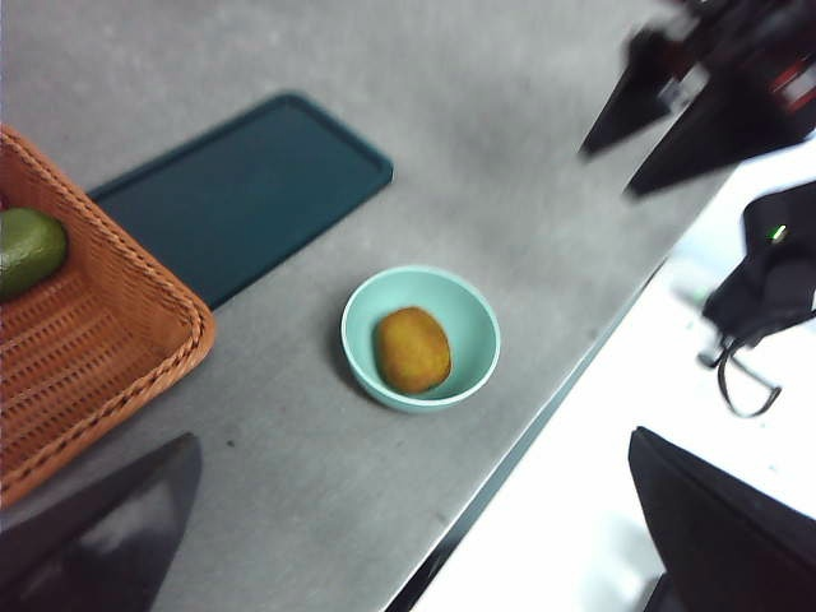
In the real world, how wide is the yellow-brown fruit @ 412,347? 58 mm
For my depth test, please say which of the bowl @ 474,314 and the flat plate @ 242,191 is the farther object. the flat plate
